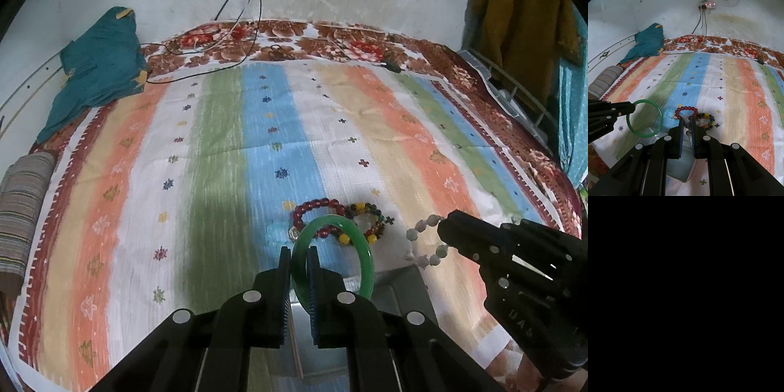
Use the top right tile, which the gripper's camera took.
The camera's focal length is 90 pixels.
What's the as-the-crow-flies distance from the open grey metal box at column 680, row 166 to the point at column 657, row 24?
=> 1.286 m
Find which of the point at column 739, row 26 and the open grey metal box at column 680, row 166 lies farther from the camera.
=> the point at column 739, row 26
Measure the point at column 739, row 26 to the point at column 687, row 131, straight line.
=> 1.042 m
what is distance of the point at column 657, row 24 to the camera
=> 0.828 m
What is the direct line distance between the point at column 721, row 128 and the point at column 704, row 71?
=> 0.319 m
